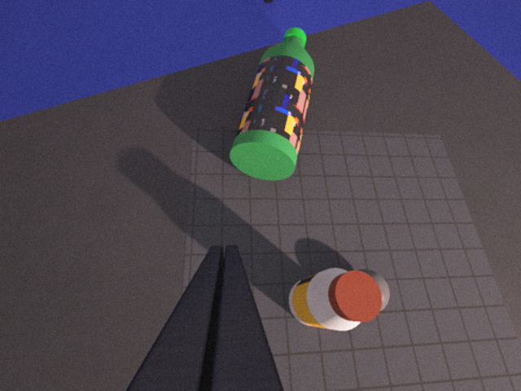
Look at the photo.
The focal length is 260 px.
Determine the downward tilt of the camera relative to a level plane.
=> Approx. 65 degrees.
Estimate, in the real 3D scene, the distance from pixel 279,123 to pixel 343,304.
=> Approx. 169 mm.
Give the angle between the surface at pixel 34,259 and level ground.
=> Approx. 0 degrees.
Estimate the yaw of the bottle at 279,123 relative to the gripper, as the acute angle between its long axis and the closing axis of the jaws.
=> Approx. 75 degrees.
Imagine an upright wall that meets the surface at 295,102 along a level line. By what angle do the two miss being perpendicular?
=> Approx. 33 degrees.
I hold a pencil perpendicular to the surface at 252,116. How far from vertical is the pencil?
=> Approx. 38 degrees.
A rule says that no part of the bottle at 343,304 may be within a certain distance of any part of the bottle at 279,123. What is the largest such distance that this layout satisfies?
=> Approx. 104 mm.
